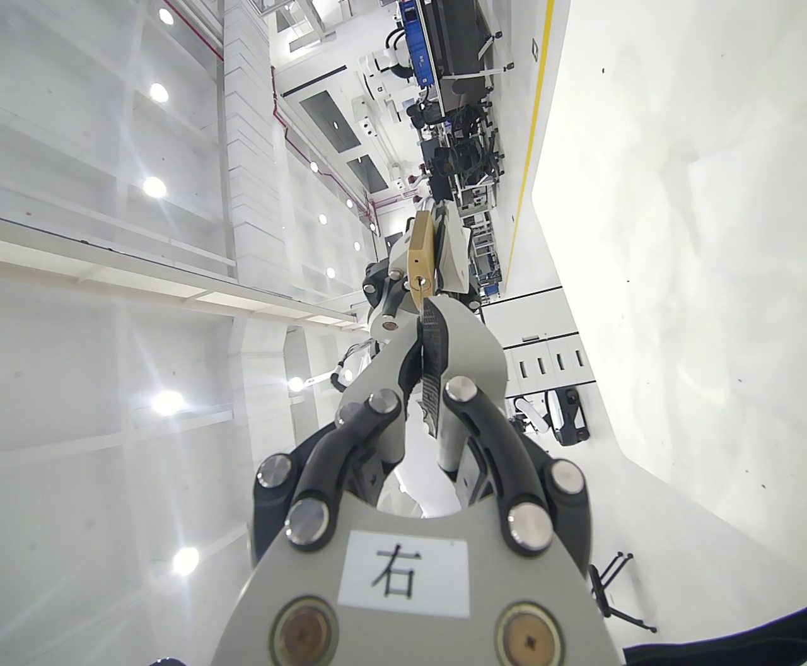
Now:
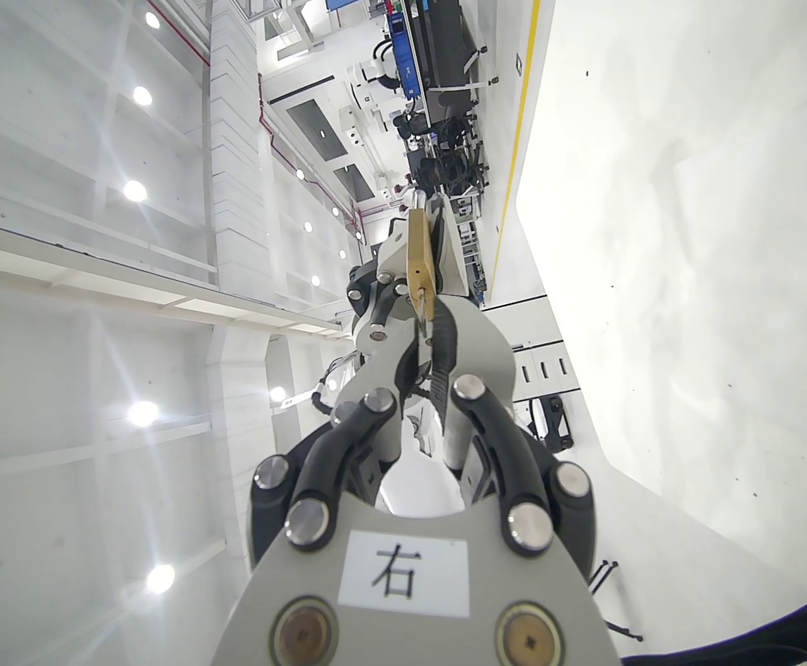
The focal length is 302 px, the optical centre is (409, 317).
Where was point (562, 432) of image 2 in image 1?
[578, 424]
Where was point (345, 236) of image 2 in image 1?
[360, 228]
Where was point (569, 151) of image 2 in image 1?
[583, 144]
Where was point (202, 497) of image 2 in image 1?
[224, 483]
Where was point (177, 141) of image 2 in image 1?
[194, 137]
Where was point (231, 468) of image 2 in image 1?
[252, 455]
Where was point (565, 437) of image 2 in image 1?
[581, 429]
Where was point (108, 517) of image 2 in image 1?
[136, 501]
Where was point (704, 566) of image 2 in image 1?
[719, 559]
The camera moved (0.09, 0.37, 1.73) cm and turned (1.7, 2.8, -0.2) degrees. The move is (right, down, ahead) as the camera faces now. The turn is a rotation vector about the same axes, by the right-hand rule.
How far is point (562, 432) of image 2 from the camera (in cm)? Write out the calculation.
Same point in image 1: (578, 424)
Lens distortion: small
With the camera's turn undone = (578, 424) rotated by (-1.7, -2.8, 0.2) degrees = (560, 432)
Parallax in x = 560 - 562 = -2 px, too small to triangulate
Estimated depth ≈ 296.3 cm
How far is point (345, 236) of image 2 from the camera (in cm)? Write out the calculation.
Same point in image 1: (360, 228)
Lens distortion: small
With the camera's turn undone = (360, 228) rotated by (-1.7, -2.8, 0.2) degrees = (345, 237)
Parallax in y = 237 - 236 = 1 px, too small to triangulate
Estimated depth ≈ 788.4 cm
